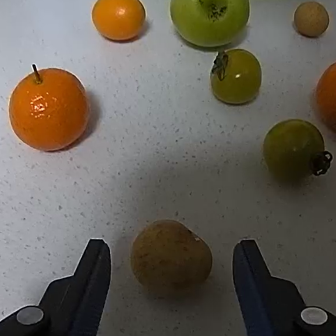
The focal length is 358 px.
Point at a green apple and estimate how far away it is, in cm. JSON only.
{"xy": [210, 8], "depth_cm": 19.9}
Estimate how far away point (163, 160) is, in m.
0.173
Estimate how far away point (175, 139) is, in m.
0.180
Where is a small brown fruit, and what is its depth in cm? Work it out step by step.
Location: (170, 256)
Edges: (137, 236), (199, 286)
Size in the image = sqrt((199 - 137)**2 + (286 - 236)**2) = 80 px
Real size ~ 2.8 cm
Depth = focal length * real size / size in the image = 358 * 2.8 / 80 = 12.5 cm
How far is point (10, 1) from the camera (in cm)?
29.0
